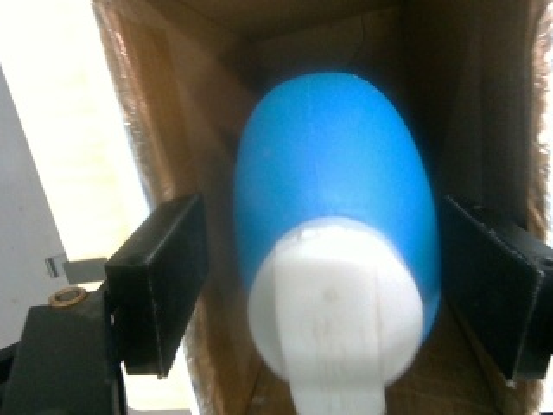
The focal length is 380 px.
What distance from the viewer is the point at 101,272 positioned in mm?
332

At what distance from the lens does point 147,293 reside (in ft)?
0.225

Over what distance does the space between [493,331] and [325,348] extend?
0.038 metres

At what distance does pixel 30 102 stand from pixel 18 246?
1.061 metres

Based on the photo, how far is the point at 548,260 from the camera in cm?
6.6

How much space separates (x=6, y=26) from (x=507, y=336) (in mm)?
372

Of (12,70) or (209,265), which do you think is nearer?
(209,265)

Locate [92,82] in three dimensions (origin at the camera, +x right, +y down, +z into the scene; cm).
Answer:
(-14.0, -9.5, 28.6)

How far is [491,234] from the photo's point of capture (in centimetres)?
7.5

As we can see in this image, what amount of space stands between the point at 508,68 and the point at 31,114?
0.336m

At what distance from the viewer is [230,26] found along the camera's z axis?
17.7 centimetres

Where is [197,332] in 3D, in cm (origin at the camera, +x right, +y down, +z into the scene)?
(-2.1, 3.4, 10.2)

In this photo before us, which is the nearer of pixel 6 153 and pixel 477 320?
pixel 477 320

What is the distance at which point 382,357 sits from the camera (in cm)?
6.1

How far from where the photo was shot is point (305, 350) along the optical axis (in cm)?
6.5

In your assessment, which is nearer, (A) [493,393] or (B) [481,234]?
(B) [481,234]

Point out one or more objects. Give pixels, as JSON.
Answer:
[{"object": "white cap", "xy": [336, 225]}]

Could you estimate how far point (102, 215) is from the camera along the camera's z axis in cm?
31.8
